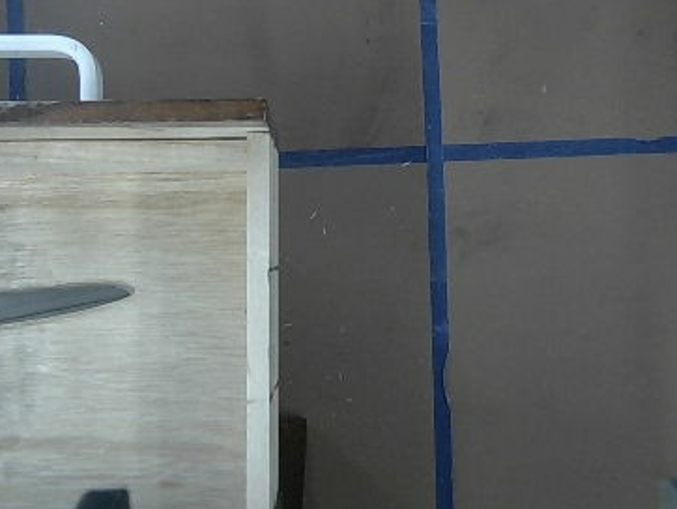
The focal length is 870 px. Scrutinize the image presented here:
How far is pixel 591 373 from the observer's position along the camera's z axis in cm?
52.4

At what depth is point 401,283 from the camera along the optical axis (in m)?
0.516

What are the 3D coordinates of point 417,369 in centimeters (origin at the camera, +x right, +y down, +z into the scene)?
(4.7, 6.8, 52.1)

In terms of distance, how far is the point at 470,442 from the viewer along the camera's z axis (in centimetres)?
52.6

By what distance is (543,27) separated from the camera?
19.90 inches

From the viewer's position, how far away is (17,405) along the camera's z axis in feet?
1.291

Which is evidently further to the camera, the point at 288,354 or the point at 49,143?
the point at 288,354

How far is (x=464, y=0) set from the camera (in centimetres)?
50.3

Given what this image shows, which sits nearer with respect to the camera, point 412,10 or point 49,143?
point 49,143

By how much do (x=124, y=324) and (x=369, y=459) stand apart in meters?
0.195

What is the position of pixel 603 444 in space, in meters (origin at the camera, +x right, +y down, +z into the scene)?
(0.157, 0.112, 0.528)

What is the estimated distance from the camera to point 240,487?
0.395 m

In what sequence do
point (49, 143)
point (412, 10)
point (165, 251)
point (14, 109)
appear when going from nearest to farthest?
point (14, 109) < point (49, 143) < point (165, 251) < point (412, 10)

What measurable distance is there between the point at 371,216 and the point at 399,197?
20 mm

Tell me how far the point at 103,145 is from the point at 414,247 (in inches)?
8.29

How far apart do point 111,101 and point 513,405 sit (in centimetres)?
30.8

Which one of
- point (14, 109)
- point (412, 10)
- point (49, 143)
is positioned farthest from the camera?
point (412, 10)

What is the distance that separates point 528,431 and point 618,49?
0.760 ft

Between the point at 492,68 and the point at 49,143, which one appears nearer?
the point at 49,143

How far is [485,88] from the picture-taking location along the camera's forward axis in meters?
0.508

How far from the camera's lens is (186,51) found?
1.646 feet

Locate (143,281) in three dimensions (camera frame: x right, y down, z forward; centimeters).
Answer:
(-8.9, 1.2, 39.6)

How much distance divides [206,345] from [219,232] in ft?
0.167
